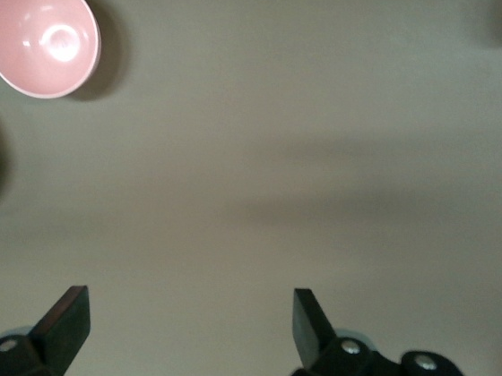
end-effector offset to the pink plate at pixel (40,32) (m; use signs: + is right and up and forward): (-0.211, 0.202, 0.301)
